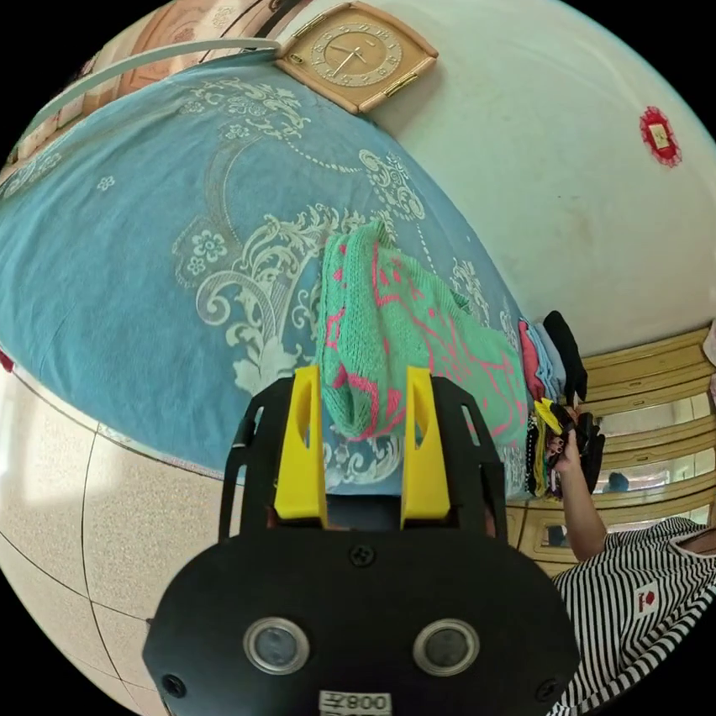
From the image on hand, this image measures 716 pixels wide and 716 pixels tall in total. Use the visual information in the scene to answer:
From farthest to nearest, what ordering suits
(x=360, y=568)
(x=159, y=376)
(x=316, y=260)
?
(x=316, y=260) > (x=159, y=376) > (x=360, y=568)

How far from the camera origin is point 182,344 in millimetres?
189

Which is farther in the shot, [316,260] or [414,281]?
[414,281]

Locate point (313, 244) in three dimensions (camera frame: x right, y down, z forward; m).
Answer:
(-0.065, -0.167, 0.324)

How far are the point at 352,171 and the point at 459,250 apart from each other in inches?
18.51

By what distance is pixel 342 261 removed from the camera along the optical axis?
0.304 metres

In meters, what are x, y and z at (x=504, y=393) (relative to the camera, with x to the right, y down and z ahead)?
(0.343, 0.078, 0.484)

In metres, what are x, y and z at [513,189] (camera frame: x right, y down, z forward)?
(0.638, -0.717, 0.713)

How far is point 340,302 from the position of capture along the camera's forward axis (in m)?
0.274

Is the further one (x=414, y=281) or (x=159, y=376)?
(x=414, y=281)

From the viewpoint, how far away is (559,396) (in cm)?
102.1

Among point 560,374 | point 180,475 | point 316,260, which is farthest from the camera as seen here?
point 560,374

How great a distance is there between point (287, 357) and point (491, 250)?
1194mm

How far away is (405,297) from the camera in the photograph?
1.210ft

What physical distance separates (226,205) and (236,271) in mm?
107

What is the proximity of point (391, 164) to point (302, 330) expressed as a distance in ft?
2.181

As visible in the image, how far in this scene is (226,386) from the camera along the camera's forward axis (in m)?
0.209

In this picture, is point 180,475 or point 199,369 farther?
point 180,475

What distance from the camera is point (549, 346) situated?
38.94 inches

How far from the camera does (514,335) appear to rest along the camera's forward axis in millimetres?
1035

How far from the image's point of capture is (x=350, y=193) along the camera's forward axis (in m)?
0.422

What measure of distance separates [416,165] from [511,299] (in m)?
0.882

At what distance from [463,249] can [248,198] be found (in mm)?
757
